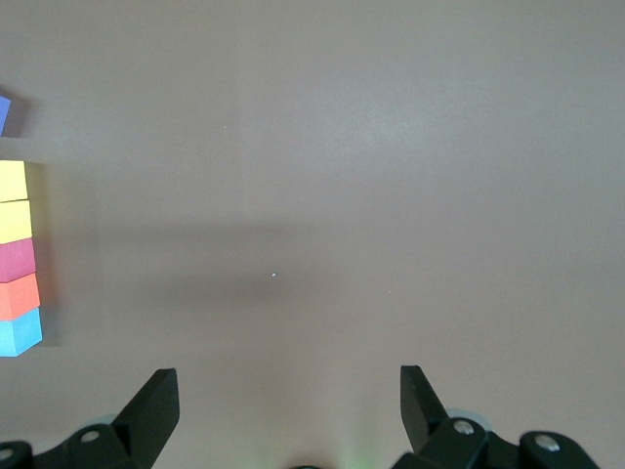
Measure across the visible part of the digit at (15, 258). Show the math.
True size ≈ 5.9 cm
Opposite edges: (14, 241), (18, 278)
Size in the image = √((18 - 14)² + (278 - 241)²) = 37 px
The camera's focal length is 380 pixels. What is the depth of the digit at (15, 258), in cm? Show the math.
Depth = focal length · true size / size in the image = 380 · 5.9 / 37 = 60.6 cm
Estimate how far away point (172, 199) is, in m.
0.607
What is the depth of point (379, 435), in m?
0.683
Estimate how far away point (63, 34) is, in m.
0.563
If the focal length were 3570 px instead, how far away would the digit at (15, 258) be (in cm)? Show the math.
Depth = focal length · true size / size in the image = 3570 · 5.9 / 37 = 569.3 cm
